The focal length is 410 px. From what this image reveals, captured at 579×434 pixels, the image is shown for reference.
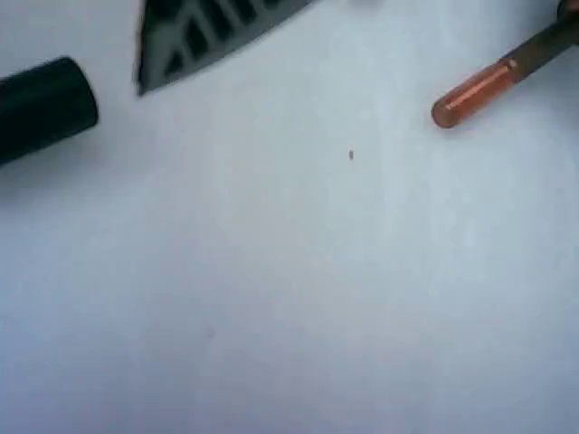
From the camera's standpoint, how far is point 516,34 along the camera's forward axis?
18.9cm

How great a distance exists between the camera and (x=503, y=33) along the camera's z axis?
0.624 feet

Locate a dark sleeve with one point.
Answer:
(541, 51)

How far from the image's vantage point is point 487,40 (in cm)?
19.2

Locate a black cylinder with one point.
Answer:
[46,104]
